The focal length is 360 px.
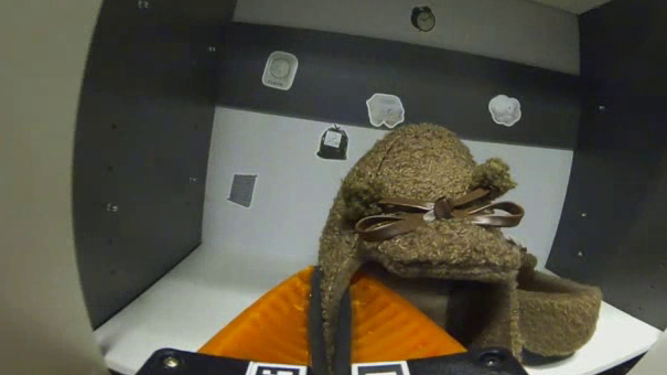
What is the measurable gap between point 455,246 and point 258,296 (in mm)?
271

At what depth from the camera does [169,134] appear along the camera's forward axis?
0.936ft

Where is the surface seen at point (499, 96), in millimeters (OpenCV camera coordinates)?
(209, -119, 391)

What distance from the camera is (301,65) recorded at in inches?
14.75

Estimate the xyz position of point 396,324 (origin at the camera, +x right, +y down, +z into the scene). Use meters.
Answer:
(0.021, 0.054, 0.110)

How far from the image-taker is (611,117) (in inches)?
12.76

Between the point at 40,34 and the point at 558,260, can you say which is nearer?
the point at 40,34

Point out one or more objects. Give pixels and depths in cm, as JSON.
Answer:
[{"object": "thin bow", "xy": [443, 210], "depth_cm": 13.7}]

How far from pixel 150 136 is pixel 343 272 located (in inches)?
7.96

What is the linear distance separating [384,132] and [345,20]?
0.517 ft

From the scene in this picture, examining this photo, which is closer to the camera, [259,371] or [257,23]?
[259,371]

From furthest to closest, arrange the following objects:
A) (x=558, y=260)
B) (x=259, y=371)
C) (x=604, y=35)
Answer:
(x=558, y=260)
(x=604, y=35)
(x=259, y=371)

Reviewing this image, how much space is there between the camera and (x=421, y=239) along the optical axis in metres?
0.129

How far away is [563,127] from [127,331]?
54.4 centimetres

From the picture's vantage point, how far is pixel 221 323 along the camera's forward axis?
27.7cm

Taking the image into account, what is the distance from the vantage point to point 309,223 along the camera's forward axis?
427mm

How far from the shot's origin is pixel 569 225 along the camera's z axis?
405 mm

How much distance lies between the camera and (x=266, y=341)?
0.098m
